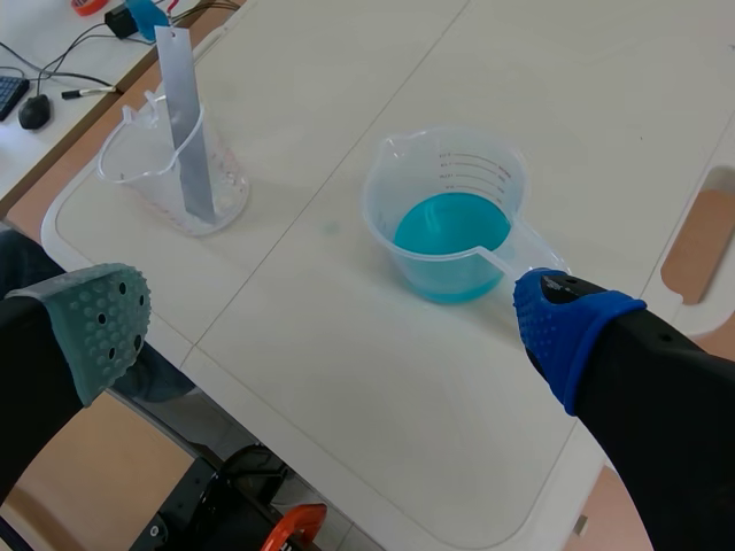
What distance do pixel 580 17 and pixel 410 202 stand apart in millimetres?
264

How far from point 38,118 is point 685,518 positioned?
118.3 cm

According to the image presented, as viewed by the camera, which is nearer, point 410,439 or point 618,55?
point 410,439

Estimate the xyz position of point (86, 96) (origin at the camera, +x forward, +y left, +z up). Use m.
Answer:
(0.926, 0.600, 0.368)

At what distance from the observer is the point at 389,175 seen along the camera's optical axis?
289 millimetres

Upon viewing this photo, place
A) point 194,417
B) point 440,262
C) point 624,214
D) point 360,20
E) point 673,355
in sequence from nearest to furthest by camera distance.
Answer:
point 673,355 → point 440,262 → point 624,214 → point 360,20 → point 194,417

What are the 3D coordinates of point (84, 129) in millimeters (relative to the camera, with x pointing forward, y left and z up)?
(901, 588, 292)

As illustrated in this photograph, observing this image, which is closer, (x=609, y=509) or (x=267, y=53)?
(x=609, y=509)

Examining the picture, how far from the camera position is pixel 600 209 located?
0.32 m

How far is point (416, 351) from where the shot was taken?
12.18 inches

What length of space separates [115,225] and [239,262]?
0.497 ft

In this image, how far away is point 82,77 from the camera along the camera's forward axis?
96.3 cm

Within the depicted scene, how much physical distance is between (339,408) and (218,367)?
0.10 m

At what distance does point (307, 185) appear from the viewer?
1.302ft

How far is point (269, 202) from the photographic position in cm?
39.8

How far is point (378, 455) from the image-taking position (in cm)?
28.5

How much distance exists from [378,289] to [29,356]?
0.866ft

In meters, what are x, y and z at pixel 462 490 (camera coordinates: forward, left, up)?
(0.265, -0.052, -0.130)

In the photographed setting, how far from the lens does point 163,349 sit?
14.08 inches

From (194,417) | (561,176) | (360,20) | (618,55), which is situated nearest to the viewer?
(561,176)

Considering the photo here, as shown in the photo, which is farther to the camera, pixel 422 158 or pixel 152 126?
pixel 152 126

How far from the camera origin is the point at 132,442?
566 millimetres

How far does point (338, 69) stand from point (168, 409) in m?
1.26
